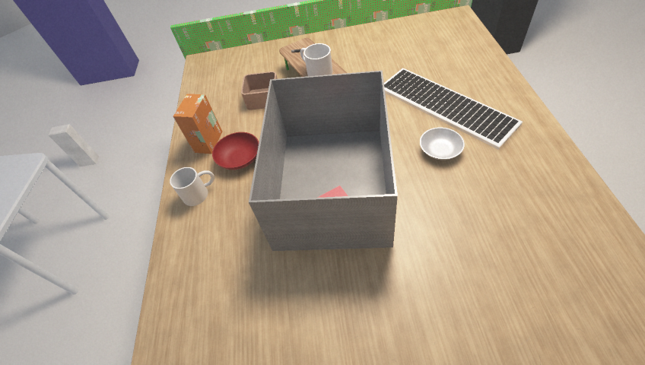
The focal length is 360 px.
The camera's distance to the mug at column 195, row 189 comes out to 0.99 m.
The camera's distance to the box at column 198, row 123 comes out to 1.06 m.
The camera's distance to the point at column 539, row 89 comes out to 2.02 m.
